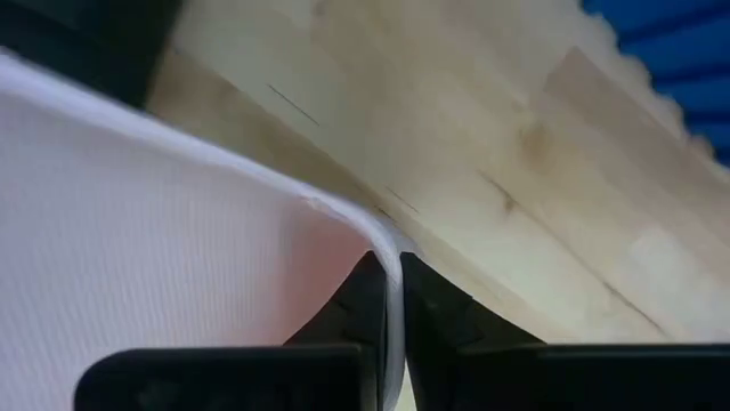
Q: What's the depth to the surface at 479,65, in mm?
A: 200
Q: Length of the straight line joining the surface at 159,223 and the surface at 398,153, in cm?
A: 12.4
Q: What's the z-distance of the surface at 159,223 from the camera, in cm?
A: 16.6
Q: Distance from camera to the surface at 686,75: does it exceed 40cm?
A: No.
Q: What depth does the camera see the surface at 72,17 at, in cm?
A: 16.8
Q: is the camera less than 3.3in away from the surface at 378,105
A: No.
